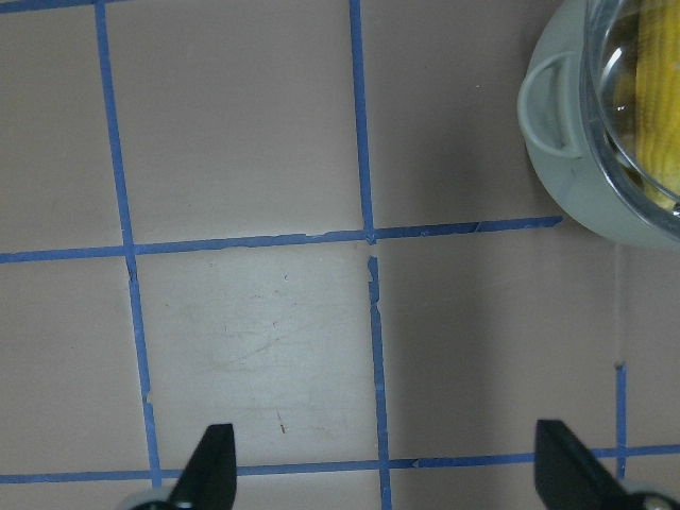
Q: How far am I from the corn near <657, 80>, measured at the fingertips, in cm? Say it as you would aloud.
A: Thirty-six centimetres
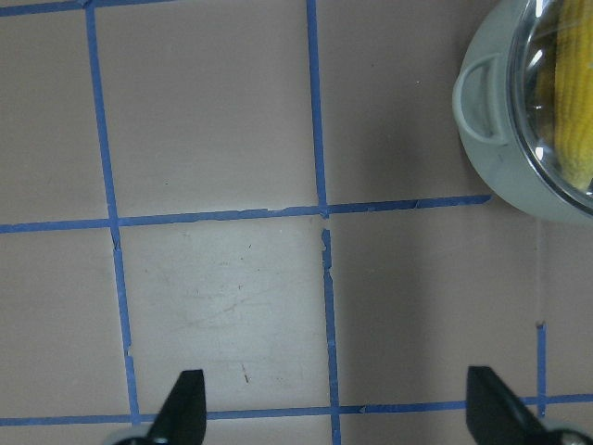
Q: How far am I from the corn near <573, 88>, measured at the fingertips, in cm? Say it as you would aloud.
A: Thirty-six centimetres
